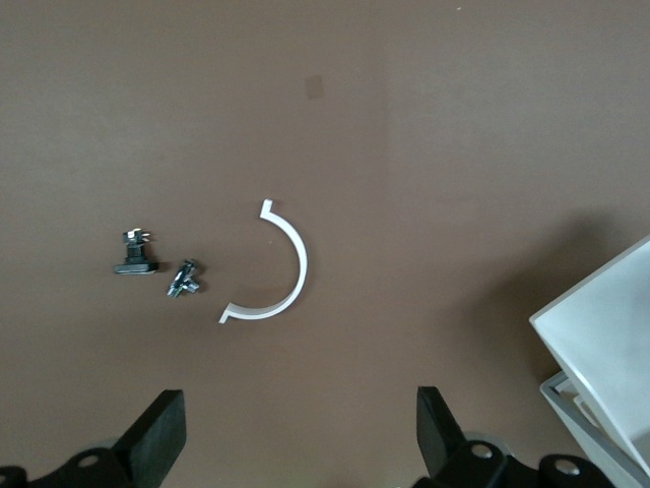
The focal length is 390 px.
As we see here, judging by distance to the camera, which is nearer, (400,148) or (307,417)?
(400,148)

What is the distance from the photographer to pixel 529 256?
57.5 cm

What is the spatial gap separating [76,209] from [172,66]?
0.809 ft

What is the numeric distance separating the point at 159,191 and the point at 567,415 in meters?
0.656

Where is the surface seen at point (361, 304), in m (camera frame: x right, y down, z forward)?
(0.049, 0.084, 0.591)

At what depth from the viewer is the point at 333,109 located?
536 mm

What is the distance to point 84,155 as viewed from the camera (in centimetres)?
54.9

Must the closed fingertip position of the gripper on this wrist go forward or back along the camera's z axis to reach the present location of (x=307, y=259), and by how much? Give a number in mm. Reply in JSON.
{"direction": "forward", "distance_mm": 414}

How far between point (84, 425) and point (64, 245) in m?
0.298

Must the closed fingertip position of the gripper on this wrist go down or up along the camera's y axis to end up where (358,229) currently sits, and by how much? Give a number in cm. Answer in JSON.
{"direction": "up", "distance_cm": 9.0}

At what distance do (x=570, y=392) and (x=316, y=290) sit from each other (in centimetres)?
40.2

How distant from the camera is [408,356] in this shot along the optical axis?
60.7 centimetres

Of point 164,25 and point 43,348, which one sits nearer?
point 164,25

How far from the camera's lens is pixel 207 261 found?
57.9 cm

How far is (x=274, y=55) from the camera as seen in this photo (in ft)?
1.714

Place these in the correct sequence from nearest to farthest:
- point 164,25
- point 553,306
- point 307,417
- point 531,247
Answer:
1. point 553,306
2. point 164,25
3. point 531,247
4. point 307,417

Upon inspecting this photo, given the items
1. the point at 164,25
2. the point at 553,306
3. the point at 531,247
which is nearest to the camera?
the point at 553,306

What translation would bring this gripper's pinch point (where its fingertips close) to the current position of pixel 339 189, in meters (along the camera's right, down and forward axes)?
(0.027, -0.145, 0.394)

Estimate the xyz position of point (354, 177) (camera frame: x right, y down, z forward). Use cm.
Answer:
(3.8, -10.0, 55.4)

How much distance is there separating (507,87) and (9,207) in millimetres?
721

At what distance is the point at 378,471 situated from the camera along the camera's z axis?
647 millimetres

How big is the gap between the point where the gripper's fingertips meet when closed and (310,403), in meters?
0.494

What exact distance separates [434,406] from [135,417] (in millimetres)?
644

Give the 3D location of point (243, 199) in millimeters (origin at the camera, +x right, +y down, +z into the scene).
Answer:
(-121, -69, 561)

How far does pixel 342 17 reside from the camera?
51.3 centimetres

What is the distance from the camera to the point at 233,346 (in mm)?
605

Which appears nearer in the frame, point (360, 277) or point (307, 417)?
point (360, 277)
